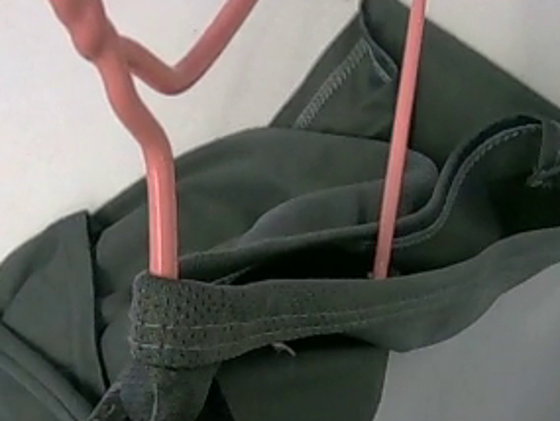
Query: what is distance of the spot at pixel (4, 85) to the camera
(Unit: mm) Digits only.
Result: 492
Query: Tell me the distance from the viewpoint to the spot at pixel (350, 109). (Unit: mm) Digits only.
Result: 414
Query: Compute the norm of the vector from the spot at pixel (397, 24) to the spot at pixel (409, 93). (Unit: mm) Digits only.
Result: 39
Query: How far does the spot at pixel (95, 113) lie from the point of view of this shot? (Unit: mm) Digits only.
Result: 469
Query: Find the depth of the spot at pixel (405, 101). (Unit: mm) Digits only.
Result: 399
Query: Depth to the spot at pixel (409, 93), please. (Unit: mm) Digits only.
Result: 400
